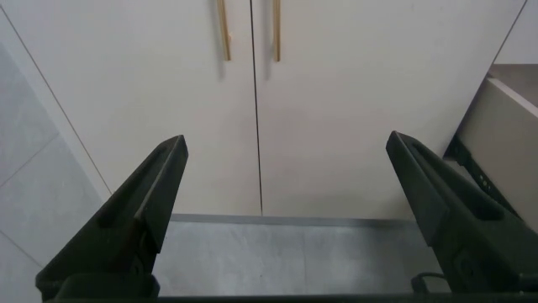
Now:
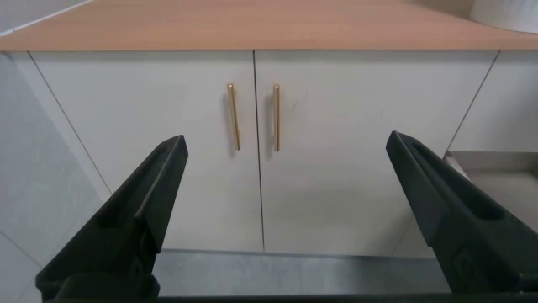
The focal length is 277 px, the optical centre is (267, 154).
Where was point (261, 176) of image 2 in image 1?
[258, 106]
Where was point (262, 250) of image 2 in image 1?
[260, 214]
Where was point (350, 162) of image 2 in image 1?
[366, 84]
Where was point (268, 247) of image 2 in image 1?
[267, 211]
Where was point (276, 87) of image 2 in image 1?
out of view
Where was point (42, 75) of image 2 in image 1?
out of view
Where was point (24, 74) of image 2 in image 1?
out of view
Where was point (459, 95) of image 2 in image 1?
out of view
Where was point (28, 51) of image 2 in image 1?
out of view
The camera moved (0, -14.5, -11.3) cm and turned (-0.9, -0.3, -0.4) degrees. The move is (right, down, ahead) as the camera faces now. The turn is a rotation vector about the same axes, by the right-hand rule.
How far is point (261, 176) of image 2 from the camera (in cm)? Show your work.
Match in image 1: (258, 106)
Lens distortion: small
Without the rotation = (258, 106) rotated by (0.9, 0.3, 0.4) degrees = (260, 101)
Disparity in y = 101 - 176 = -75 px
Pixels from centre = 101 - 154 = -53 px
Depth = (focal length · move down - pixels from centre · move ahead) / disparity = (277 · (-14.5) - (-53) · (-11.3)) / (-75) = (-4016.5 - 598.9) / (-75) = -4615.4 / (-75) = 61.5 cm
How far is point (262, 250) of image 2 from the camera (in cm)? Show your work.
Match in image 1: (260, 214)
Lens distortion: small
Without the rotation = (260, 214) rotated by (0.9, 0.3, 0.4) degrees = (261, 209)
Disparity in y = 209 - 250 = -41 px
Pixels from centre = 209 - 154 = 55 px
Depth = (focal length · move down - pixels from centre · move ahead) / disparity = (277 · (-14.5) - 55 · (-11.3)) / (-41) = (-4016.5 - (-621.5)) / (-41) = -3395 / (-41) = 82.8 cm
